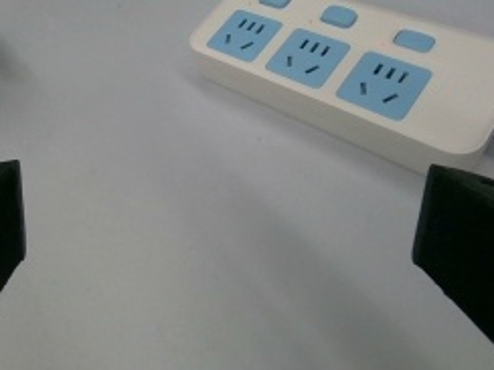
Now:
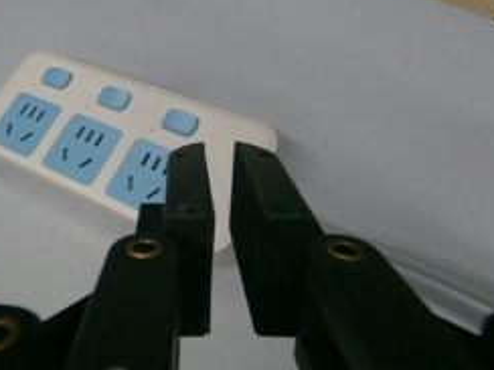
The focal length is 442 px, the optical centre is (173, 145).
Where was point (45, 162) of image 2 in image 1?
[268, 67]
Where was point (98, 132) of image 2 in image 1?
[323, 44]
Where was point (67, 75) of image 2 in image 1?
out of view
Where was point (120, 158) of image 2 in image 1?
[350, 67]
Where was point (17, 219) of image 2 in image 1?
[220, 126]
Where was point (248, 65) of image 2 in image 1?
[470, 6]
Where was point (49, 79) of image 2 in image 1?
out of view
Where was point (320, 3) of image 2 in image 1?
out of view
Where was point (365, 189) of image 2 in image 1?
out of view
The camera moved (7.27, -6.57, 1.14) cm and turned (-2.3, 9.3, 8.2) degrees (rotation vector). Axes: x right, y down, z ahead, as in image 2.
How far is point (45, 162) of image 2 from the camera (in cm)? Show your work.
Same point in image 1: (268, 67)
Lens distortion: small
Corrected for the turn = (268, 67) rotated by (2.3, -9.3, -8.2) degrees = (182, 43)
Parallax in x = 182 - 45 = 137 px
Pixels from centre = 182 - 173 = 9 px
Depth = (focal length · move right - pixels from centre · move ahead) / parallax = (442 · 7.27 - 9 · 1.14) / 137 = (3213.34 - 10.26) / 137 = 3203.08 / 137 = 23.4 cm
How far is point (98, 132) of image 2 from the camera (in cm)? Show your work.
Same point in image 1: (323, 44)
Lens distortion: small
Corrected for the turn = (323, 44) rotated by (2.3, -9.3, -8.2) degrees = (231, 14)
Parallax in x = 231 - 98 = 133 px
Pixels from centre = 231 - 173 = 58 px
Depth = (focal length · move right - pixels from centre · move ahead) / parallax = (442 · 7.27 - 58 · 1.14) / 133 = (3213.34 - 66.12) / 133 = 3147.22 / 133 = 23.7 cm
